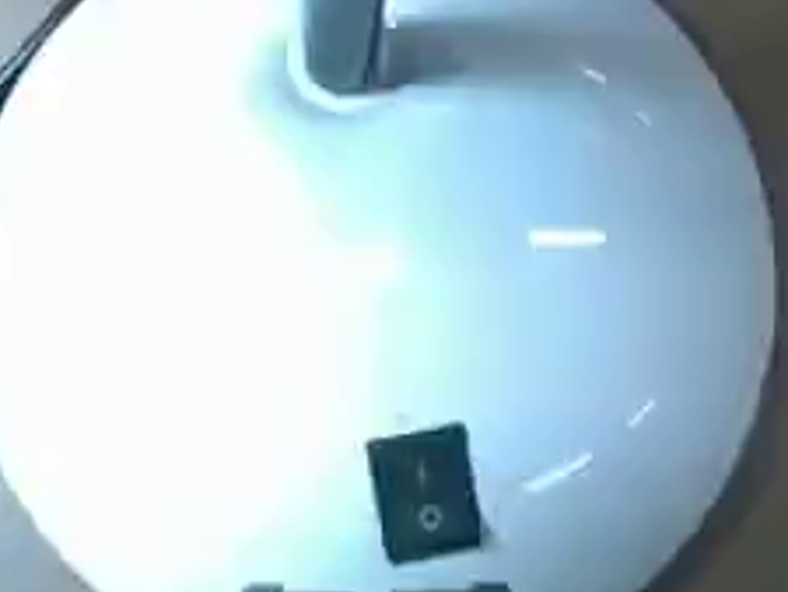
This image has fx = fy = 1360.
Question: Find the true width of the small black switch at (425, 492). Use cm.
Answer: Close to 1.5 cm.

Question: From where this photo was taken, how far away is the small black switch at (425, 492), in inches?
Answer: The camera is 8.3 in from the small black switch at (425, 492).

